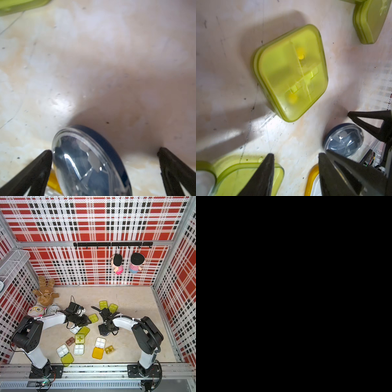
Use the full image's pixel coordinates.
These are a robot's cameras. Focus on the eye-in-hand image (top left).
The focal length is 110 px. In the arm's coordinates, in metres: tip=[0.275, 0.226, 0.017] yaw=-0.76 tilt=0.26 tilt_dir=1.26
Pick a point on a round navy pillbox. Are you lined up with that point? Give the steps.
Round navy pillbox: pixel (90, 161)
Spot straight below the gripper: (104, 158)
Offset right in the picture ~ -0.010 m
Offset up in the picture ~ 0.005 m, ignoring height (the point only appears below the landing spot because of the viewpoint)
Picture right, in the arm's axes = (cos(yaw), sin(yaw)) = (cos(-0.76), sin(-0.76)) = (0.725, -0.689)
Picture up, in the arm's axes = (-sin(yaw), cos(yaw)) = (0.689, 0.725)
Move = offset right * picture right + offset up * picture up = -0.010 * (0.725, -0.689) + 0.005 * (0.689, 0.725) = (-0.004, 0.011) m
Target = tip + move = (0.275, 0.226) + (-0.004, 0.011) = (0.271, 0.237) m
Distance to move = sqrt((-0.004)**2 + 0.011**2) = 0.012 m
Lined up (within 0.02 m)? 0.012 < 0.02, so yes
